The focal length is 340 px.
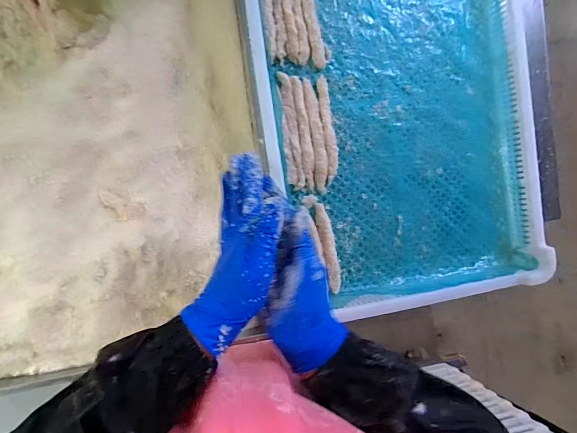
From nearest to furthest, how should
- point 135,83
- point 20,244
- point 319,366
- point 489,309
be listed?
point 319,366 < point 20,244 < point 135,83 < point 489,309

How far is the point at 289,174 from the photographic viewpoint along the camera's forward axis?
47.5cm

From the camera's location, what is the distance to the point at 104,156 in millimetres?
470

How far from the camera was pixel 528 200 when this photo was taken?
20.49 inches

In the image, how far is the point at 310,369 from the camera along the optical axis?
316mm

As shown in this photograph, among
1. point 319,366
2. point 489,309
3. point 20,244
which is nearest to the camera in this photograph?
point 319,366

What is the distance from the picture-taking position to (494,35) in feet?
1.720

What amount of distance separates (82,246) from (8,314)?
11.8 cm

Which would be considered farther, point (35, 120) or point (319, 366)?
point (35, 120)

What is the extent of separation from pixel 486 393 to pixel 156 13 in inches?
57.36

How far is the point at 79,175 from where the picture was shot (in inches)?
18.07

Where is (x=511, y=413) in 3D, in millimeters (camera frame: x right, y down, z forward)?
(693, 613, 1086)

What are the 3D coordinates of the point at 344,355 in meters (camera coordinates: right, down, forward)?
(0.050, 0.126, 0.312)

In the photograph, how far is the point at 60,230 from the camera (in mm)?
445

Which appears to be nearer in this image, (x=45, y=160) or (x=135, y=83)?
(x=45, y=160)

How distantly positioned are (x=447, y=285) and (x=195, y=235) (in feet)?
1.250

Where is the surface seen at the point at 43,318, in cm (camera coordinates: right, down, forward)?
(-31.5, 13.1, 42.6)

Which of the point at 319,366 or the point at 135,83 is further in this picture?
the point at 135,83

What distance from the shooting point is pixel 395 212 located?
514mm

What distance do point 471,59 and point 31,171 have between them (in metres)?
0.647

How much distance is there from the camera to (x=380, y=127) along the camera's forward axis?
50.7 cm

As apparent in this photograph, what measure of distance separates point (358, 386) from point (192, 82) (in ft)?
1.509

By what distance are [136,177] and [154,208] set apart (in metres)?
0.051
